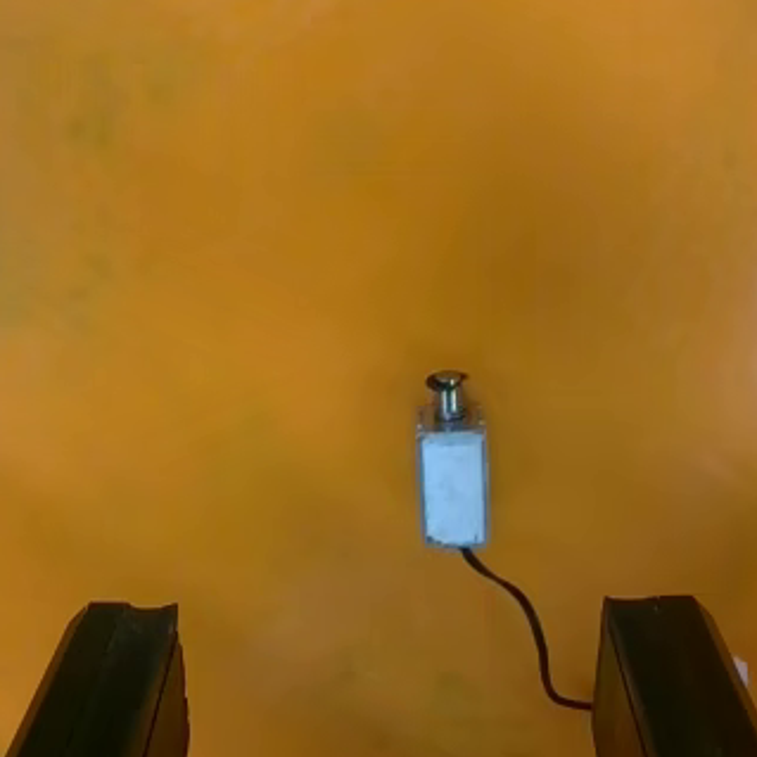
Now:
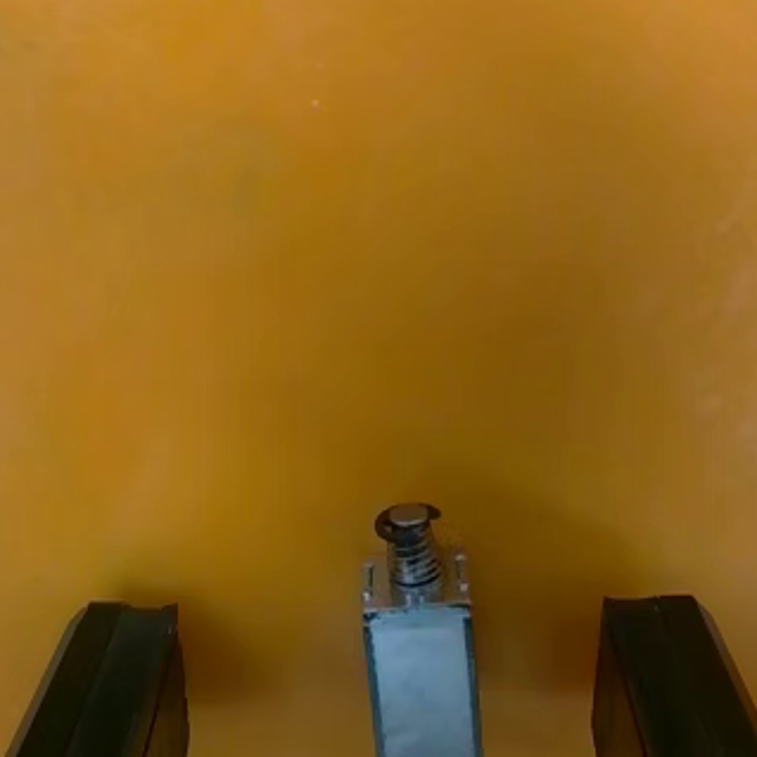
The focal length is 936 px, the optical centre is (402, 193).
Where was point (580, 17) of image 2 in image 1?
[571, 67]
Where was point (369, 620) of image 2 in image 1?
[421, 440]
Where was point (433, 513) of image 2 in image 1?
[463, 376]
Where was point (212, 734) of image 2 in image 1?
[309, 522]
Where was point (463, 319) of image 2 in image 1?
[489, 253]
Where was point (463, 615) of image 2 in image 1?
[481, 438]
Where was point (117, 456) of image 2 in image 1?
[264, 331]
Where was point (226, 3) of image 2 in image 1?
[353, 50]
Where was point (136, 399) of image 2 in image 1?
[279, 295]
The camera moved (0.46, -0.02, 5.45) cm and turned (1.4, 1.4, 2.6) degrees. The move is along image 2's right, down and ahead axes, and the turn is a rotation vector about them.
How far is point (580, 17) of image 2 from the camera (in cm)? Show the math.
In image 1: (571, 67)
Lens distortion: small
Without the rotation = (571, 67) rotated by (-1.4, -1.4, -2.6) degrees = (542, 84)
Disparity in y = 84 − 17 = 67 px
Pixels from centre = 84 − 193 = -109 px
Depth = (focal length × move down − pixels from centre × move ahead) ÷ disparity = (936 × (-0.02) − (-109) × 5.45) ÷ 67 = (-18.72 − (-594.05)) ÷ 67 = 575.33 ÷ 67 = 8.6 cm
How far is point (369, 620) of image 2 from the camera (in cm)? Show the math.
In image 1: (421, 440)
Lens distortion: small
Without the rotation = (421, 440) rotated by (-1.4, -1.4, -2.6) degrees = (410, 464)
Disparity in y = 464 − 620 = -156 px
Pixels from centre = 464 − 193 = 271 px
Depth = (focal length × move down − pixels from centre × move ahead) ÷ disparity = (936 × (-0.02) − 271 × 5.45) ÷ (-156) = (-18.72 − 1476.95) ÷ (-156) = -1495.67 ÷ (-156) = 9.6 cm
